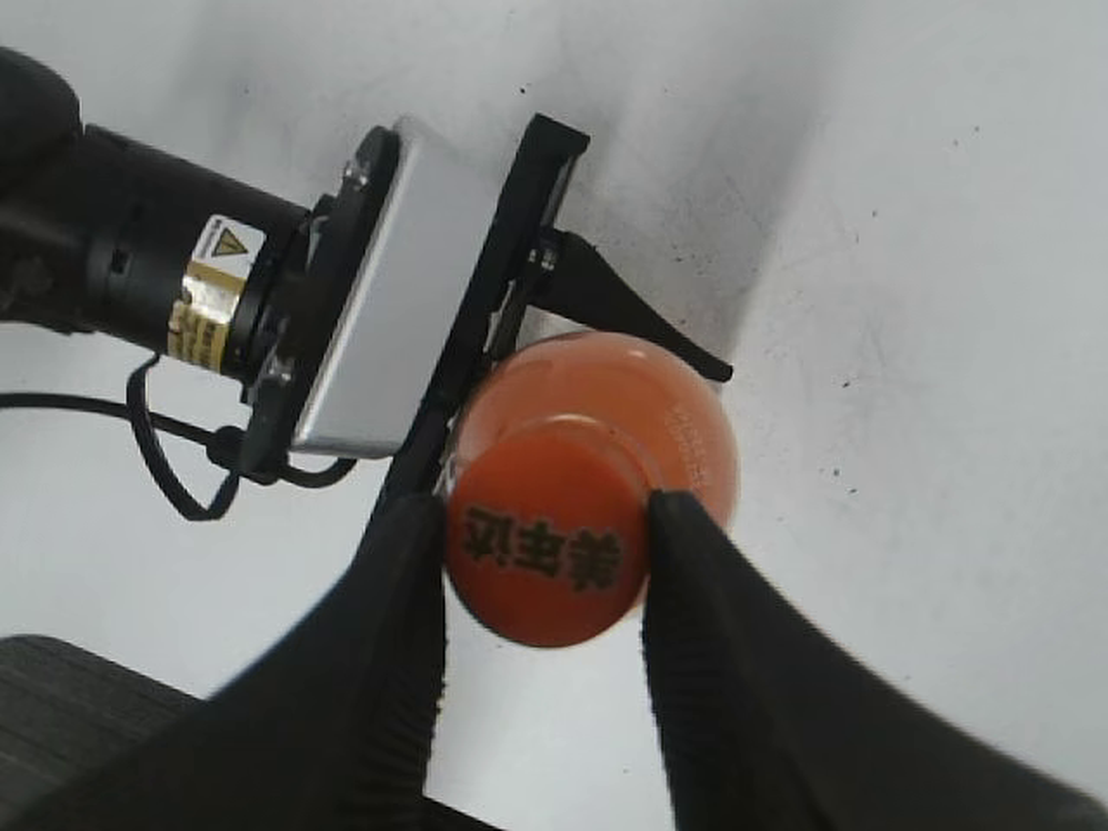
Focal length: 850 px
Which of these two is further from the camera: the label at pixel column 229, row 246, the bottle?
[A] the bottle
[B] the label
[B] the label
